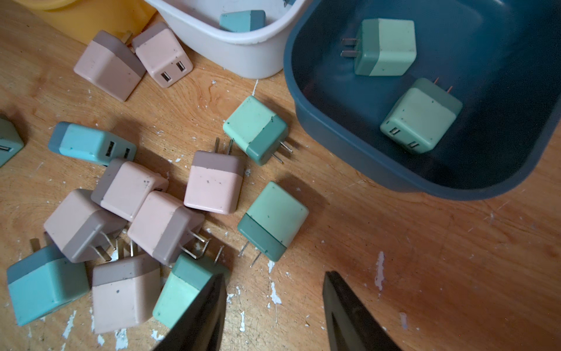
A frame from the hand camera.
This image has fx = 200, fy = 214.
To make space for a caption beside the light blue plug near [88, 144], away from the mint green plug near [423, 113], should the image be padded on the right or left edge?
left
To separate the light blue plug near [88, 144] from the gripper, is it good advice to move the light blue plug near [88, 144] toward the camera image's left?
yes
